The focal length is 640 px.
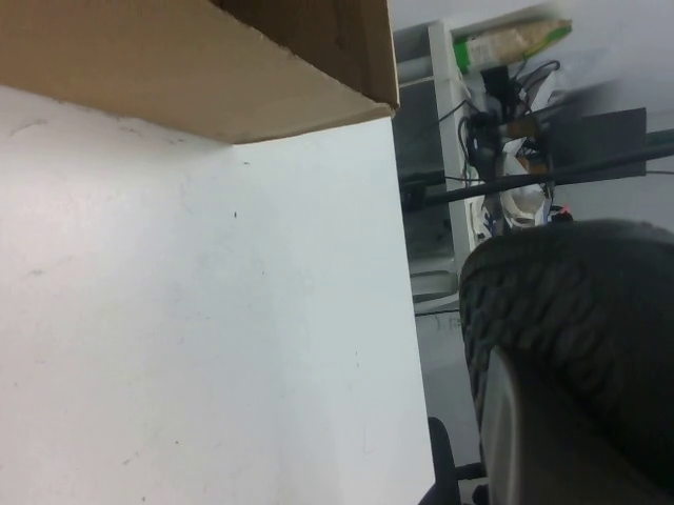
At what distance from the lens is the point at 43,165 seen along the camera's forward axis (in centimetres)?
30.6

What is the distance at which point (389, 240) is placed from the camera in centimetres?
77.9

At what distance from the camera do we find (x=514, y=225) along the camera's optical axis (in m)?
1.67

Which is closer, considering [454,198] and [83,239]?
[83,239]

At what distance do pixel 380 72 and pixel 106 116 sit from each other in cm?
15.9

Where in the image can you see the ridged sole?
(569, 306)

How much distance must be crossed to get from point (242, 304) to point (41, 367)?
17.6cm

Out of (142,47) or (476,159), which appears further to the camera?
(476,159)

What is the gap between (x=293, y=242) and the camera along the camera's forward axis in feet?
1.76

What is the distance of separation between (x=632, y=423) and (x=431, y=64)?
1337 millimetres

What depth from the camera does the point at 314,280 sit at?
0.57 metres

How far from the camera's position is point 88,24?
0.770 feet

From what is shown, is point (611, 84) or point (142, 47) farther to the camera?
point (611, 84)

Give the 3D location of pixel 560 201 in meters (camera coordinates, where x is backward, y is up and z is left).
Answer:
(-2.407, 0.245, -0.851)

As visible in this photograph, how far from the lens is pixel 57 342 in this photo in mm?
301

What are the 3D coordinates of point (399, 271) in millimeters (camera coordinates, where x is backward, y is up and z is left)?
(-803, -7, -84)

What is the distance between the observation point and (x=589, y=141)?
6.210 feet

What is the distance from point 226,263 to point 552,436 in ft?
1.23
